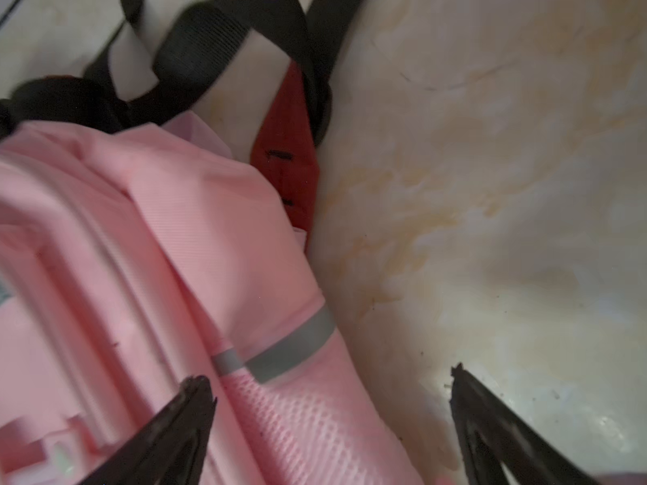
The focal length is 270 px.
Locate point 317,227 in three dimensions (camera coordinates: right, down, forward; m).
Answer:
(-0.003, -0.008, 0.159)

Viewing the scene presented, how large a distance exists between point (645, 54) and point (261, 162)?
0.165 metres

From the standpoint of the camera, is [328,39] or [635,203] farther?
[328,39]

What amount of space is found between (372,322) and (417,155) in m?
0.085

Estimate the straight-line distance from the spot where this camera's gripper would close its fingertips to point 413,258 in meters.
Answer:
0.069

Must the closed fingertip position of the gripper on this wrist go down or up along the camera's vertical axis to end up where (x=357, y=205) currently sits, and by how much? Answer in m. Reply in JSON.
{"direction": "up", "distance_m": 0.067}

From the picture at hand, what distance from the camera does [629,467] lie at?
10.8 cm

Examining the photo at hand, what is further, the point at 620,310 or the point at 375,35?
the point at 375,35

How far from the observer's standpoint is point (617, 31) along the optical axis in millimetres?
92

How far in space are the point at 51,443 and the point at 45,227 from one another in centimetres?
9.2

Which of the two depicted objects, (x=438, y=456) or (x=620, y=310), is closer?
(x=620, y=310)

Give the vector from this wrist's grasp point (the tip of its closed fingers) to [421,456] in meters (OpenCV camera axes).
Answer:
(0.046, 0.060, 0.053)

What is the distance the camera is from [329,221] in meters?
0.155

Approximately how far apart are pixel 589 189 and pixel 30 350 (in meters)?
0.233

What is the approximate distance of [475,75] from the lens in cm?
11.3

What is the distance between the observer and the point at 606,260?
10.2 cm

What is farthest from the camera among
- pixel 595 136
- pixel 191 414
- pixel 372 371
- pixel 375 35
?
pixel 372 371

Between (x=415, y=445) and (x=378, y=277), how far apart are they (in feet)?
0.291

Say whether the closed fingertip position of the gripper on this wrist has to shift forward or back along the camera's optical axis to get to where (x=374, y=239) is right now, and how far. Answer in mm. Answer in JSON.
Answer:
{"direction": "forward", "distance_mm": 49}

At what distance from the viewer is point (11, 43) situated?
1.048 ft

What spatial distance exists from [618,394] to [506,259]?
63mm

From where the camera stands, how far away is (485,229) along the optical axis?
0.119 m

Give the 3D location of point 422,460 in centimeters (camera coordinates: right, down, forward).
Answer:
(5.4, 11.0, 14.9)

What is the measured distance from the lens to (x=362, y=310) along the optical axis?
0.153 meters

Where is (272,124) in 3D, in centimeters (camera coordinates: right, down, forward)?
(-2.8, -6.2, 15.2)

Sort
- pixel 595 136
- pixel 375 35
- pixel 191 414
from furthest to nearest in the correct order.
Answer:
pixel 375 35, pixel 595 136, pixel 191 414

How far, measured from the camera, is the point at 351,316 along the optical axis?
0.157m
